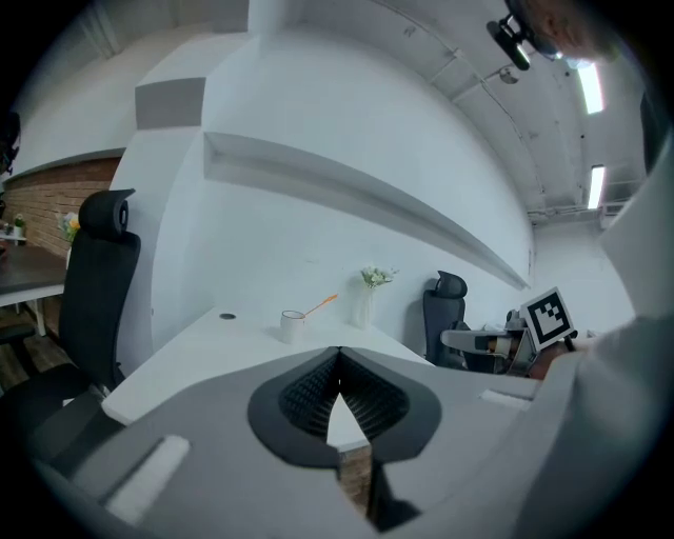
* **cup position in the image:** 293,326
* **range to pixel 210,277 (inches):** 22.6
